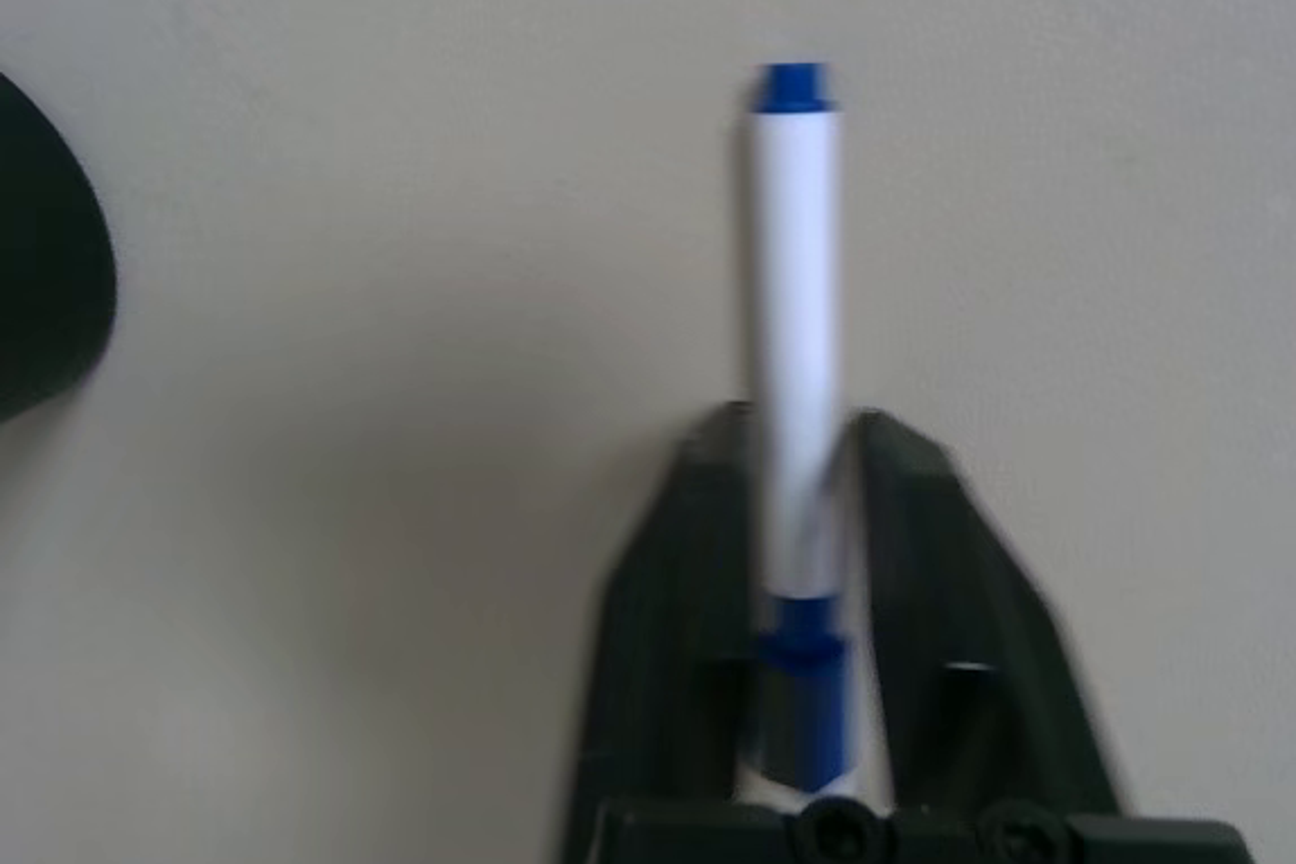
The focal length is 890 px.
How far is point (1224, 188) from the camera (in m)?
0.111
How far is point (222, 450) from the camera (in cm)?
15.1
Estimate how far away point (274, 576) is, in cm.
15.9
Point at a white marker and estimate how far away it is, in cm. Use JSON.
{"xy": [791, 332], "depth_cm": 12.3}
